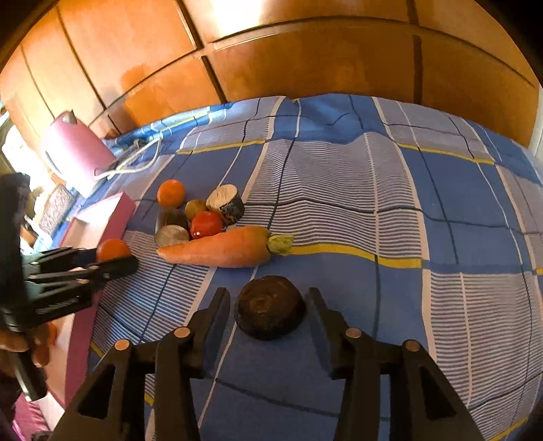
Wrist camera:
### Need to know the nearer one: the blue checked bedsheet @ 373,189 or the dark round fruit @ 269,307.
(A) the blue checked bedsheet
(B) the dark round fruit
B

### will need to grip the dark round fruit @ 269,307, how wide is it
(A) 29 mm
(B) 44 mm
B

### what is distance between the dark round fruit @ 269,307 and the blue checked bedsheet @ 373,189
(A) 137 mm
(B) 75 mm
A

